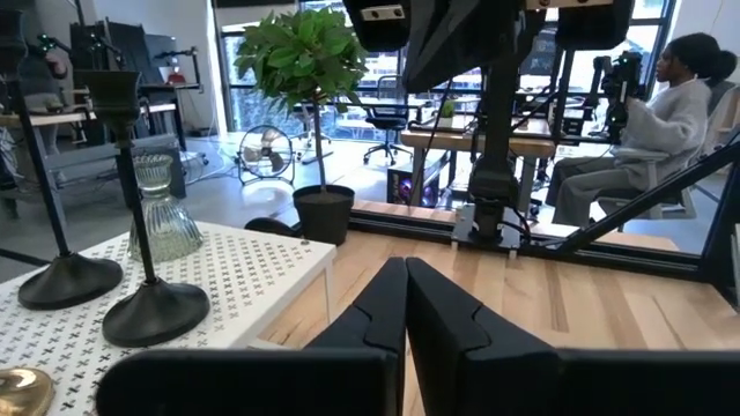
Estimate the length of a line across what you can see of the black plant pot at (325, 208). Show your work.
True size: about 10.5 cm
Edges: (296, 207), (348, 217)
Size in the image = sqrt((348 - 296)^2 + (217 - 207)^2) = 53 px
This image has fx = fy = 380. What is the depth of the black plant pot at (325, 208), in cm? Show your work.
Depth = focal length * true size / size in the image = 380 * 10.5 / 53 = 75.3 cm
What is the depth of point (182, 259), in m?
0.369
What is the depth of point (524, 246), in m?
0.747
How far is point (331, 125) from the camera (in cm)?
512.8
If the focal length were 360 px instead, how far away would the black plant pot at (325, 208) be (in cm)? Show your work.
Depth = focal length * true size / size in the image = 360 * 10.5 / 53 = 71.3 cm
